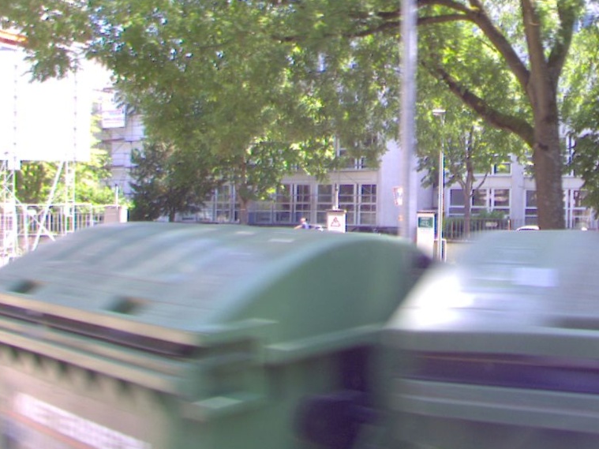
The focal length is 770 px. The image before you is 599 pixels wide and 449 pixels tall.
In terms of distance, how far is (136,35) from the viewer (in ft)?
34.8

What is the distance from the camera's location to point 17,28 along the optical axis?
10525mm

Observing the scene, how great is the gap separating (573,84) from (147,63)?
38.5 ft

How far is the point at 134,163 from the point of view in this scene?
2537 inches

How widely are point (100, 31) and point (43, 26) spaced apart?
0.60 metres

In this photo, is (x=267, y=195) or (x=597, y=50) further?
(x=267, y=195)

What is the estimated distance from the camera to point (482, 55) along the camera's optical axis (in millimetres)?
14992

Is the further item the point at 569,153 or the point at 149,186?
the point at 149,186

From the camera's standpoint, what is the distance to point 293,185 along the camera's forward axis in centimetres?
5760

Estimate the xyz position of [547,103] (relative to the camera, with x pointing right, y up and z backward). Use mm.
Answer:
(3965, 1862, -11952)

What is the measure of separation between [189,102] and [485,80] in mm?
5397

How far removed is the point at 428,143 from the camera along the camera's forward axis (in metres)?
20.4

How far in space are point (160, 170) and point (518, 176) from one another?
24.9 m

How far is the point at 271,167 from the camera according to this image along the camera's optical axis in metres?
48.8

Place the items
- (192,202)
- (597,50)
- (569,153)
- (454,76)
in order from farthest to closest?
(192,202) → (597,50) → (454,76) → (569,153)

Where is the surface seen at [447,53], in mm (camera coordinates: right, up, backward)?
(2771, 3071, -14150)

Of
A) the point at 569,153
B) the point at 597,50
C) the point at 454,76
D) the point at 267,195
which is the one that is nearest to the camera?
the point at 569,153

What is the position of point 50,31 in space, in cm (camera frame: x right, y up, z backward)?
(-283, 215, -959)

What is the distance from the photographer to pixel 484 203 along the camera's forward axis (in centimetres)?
6141

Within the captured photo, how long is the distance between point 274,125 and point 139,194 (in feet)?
117

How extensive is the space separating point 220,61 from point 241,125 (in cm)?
125

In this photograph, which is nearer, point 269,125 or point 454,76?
point 454,76

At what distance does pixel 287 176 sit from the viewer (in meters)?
57.8
